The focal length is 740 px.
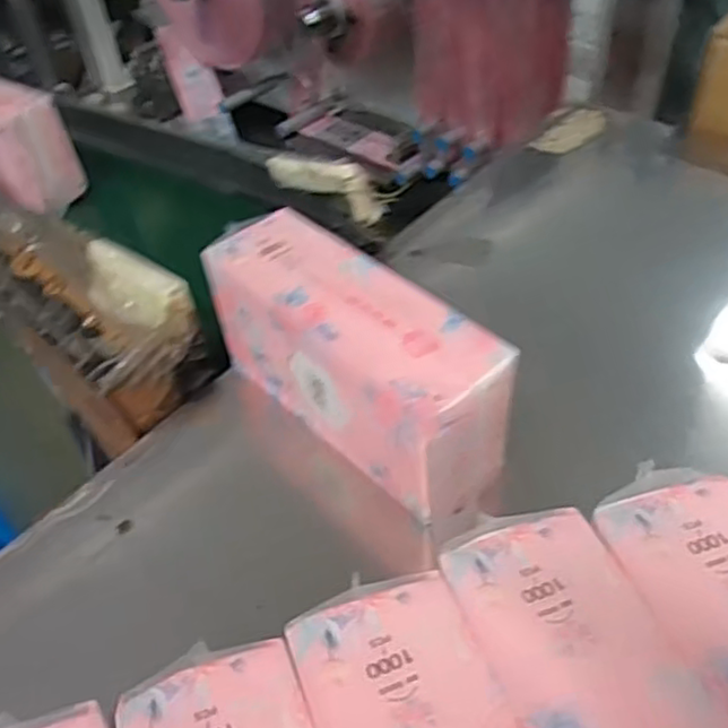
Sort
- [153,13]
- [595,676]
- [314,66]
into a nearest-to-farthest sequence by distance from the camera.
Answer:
[595,676] < [314,66] < [153,13]

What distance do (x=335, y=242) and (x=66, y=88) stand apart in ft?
7.82

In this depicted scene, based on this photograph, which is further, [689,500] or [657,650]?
[689,500]

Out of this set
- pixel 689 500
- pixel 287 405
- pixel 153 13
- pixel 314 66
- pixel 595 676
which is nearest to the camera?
pixel 595 676

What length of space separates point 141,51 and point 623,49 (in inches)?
67.17

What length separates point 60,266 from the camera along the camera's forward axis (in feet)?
2.62

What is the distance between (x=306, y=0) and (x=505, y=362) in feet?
5.30

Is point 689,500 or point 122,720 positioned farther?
point 689,500

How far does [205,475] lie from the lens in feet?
2.17

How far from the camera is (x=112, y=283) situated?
0.70 m

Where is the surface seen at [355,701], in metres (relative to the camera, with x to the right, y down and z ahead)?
(-0.004, 0.158, 0.347)

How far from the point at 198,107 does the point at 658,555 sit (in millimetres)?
2392

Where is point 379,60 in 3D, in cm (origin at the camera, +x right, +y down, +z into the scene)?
(3.9, -78.1, 190.7)

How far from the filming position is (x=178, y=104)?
2.48 m

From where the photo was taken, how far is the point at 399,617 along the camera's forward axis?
0.38 metres

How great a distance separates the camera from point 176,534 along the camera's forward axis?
62.4cm

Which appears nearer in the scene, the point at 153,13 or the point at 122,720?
the point at 122,720

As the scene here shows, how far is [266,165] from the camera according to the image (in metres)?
0.82

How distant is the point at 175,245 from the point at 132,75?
1.94 metres

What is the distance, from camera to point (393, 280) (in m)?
0.56

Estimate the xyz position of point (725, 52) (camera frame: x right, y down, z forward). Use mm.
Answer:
(414, -357, 850)

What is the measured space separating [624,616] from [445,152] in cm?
157.5

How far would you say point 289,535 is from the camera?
28.47 inches
